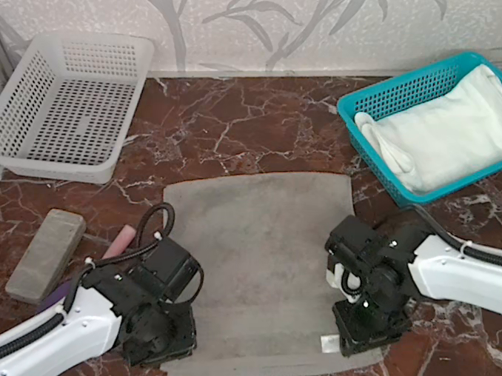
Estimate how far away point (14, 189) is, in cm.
106.0
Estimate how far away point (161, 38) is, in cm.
122.0
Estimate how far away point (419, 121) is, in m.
1.117
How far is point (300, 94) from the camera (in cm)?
122.1
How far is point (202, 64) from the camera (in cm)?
127.1
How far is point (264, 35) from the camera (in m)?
1.217
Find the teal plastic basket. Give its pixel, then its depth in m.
(415, 86), 1.129 m
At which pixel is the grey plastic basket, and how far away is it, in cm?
(72, 98), 120.4 cm
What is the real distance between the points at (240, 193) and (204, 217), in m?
0.082
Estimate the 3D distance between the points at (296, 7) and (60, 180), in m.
0.599
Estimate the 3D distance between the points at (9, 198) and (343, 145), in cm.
66.6
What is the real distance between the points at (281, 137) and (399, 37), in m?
0.358
